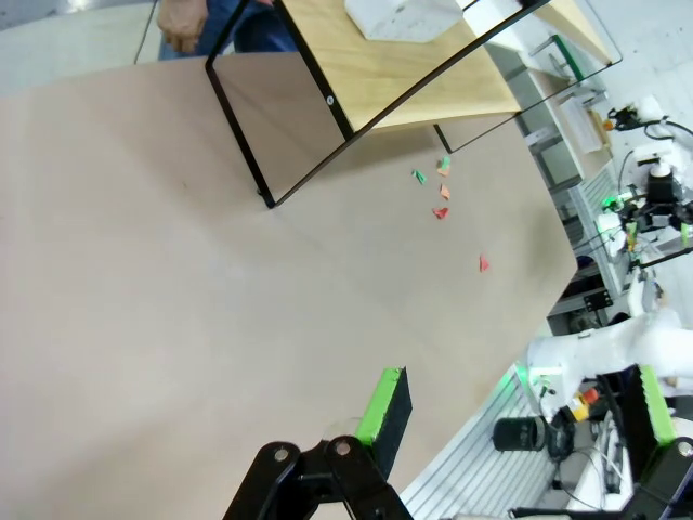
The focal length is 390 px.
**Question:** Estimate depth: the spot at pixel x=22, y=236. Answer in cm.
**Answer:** 24.9 cm

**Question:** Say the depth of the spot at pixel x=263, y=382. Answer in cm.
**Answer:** 38.9 cm

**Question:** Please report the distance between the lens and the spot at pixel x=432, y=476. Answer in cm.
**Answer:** 67.9 cm

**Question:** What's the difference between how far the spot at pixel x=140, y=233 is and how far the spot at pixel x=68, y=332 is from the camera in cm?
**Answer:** 7.5 cm

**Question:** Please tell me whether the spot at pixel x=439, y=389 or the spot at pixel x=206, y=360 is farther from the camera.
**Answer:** The spot at pixel x=439, y=389

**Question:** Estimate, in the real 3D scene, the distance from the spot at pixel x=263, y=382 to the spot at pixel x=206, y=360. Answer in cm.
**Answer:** 6.8 cm

